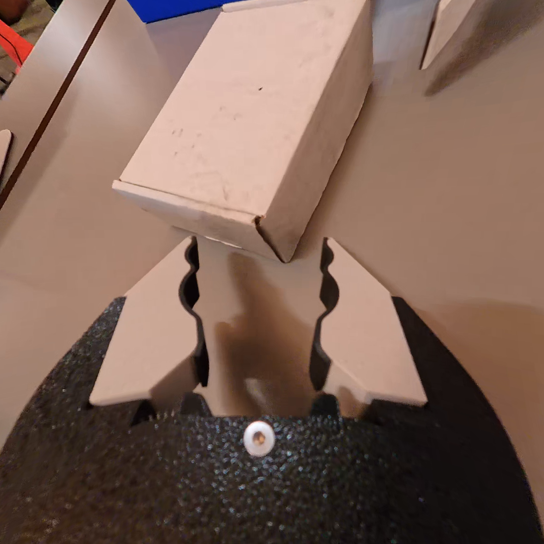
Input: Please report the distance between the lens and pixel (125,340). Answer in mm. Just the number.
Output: 73
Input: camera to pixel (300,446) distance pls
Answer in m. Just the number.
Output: 0.050
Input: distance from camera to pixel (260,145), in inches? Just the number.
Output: 5.0
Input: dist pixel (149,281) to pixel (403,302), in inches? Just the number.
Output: 3.7
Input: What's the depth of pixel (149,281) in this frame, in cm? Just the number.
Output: 9.6
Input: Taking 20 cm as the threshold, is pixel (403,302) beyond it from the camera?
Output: no
